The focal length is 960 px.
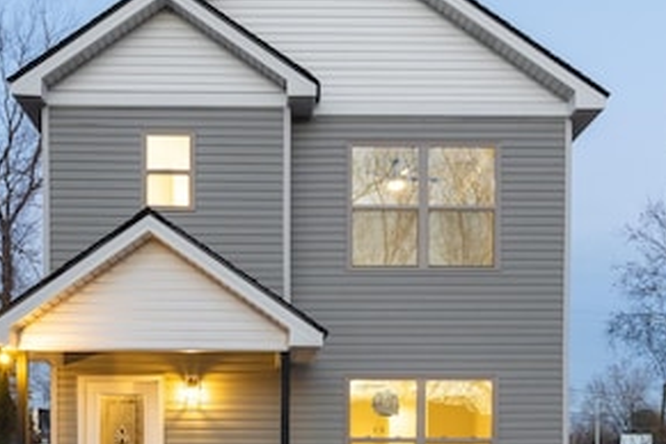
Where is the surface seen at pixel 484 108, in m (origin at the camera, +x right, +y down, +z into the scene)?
(1.74, -1.30, 11.31)

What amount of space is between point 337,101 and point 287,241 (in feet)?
5.79

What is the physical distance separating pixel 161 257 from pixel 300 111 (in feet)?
8.41

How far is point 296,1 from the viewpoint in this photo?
11.5 metres

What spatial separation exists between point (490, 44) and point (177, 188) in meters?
3.98

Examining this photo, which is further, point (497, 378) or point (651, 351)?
point (651, 351)

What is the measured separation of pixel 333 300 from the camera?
1096 centimetres

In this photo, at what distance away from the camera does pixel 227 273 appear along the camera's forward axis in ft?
31.3

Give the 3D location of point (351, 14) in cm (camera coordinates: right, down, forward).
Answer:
(20, -242, 1149)

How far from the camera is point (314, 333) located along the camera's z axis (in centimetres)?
956

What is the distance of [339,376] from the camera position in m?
10.9

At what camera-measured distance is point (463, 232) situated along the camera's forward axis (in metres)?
11.2

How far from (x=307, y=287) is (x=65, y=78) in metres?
3.60

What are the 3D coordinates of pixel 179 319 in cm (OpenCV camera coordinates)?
(-154, 98, 952)

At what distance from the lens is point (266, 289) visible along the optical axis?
9754mm

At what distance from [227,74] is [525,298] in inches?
167

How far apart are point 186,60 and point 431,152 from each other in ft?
9.81

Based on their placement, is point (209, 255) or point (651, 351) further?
point (651, 351)

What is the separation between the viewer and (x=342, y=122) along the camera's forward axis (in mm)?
11218

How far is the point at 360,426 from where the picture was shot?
10866 mm
